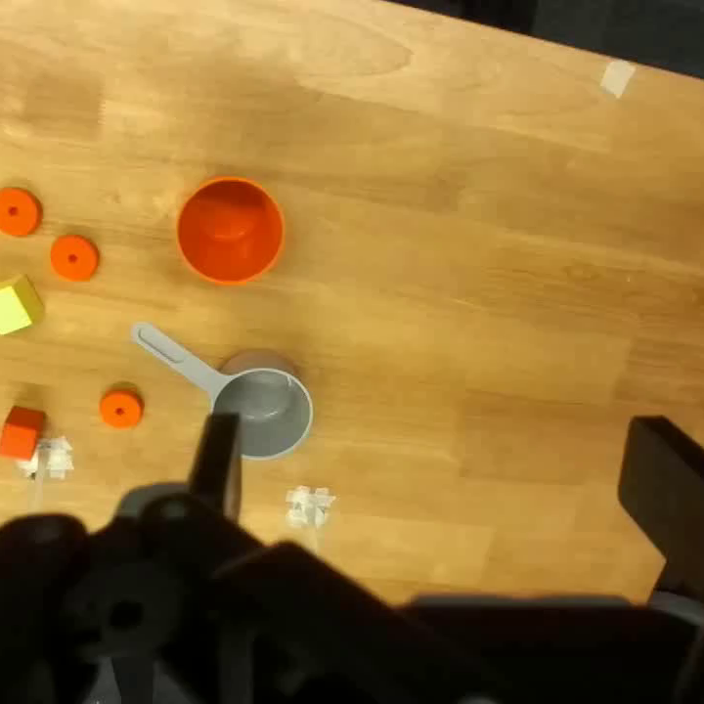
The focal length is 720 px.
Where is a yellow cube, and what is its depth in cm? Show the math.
Location: (13, 304)
Edge pixels: (0, 283), (24, 327)
Size in pixels = sqrt((24 - 0)^2 + (327 - 283)^2) = 50 px
True size ≈ 3.8 cm
Depth = focal length * true size / size in pixels = 720 * 3.8 / 50 = 54.7 cm
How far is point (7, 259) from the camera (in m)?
0.576
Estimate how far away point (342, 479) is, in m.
0.701
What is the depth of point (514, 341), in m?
0.665
